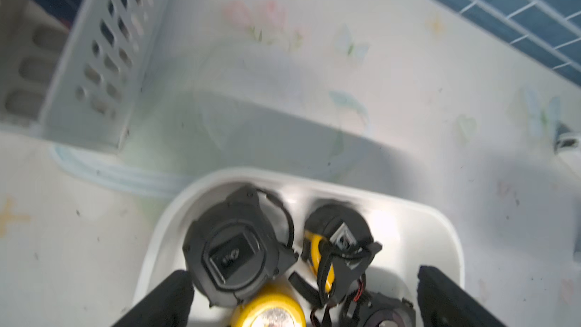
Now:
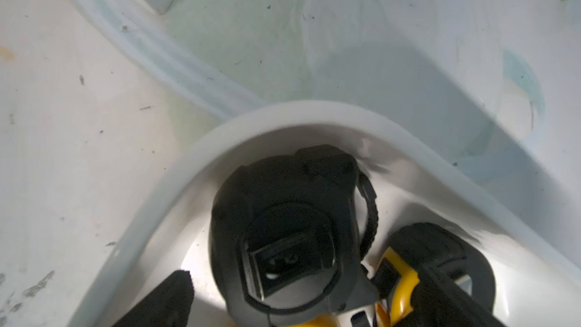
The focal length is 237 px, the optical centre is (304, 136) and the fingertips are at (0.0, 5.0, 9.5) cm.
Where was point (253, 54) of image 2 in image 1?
[182, 154]
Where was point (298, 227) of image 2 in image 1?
[233, 236]
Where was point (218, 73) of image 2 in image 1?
[163, 173]
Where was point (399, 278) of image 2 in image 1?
[310, 243]
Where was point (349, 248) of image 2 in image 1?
[265, 235]
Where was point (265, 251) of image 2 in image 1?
[218, 255]
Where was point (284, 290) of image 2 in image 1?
[236, 273]
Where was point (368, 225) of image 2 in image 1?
[288, 222]
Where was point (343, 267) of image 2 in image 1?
[266, 246]
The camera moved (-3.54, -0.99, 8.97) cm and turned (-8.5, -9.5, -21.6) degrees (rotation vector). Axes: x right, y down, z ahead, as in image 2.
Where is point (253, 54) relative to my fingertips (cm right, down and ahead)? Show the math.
Match in image 1: (182, 154)
Lens distortion: small, but non-square pixels can throw off triangulation
Depth by eye ~ 11.8 cm
Right of the camera ~ -2.5 cm
Down from the camera ~ -3.8 cm
Offset = (right, down, depth) - fingertips = (-2.5, -3.8, 11.8) - (0.0, 5.0, 9.5) = (-2.5, -8.8, 2.3) cm
Between the fingers? no
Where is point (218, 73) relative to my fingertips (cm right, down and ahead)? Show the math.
Match in image 1: (163, 173)
Lens distortion: small, but non-square pixels can throw off triangulation
Depth by eye ~ 11.6 cm
Right of the camera ~ -4.2 cm
Down from the camera ~ -2.9 cm
Offset = (right, down, depth) - fingertips = (-4.2, -2.9, 11.6) - (0.0, 5.0, 9.5) = (-4.2, -7.9, 2.1) cm
Between the fingers? no
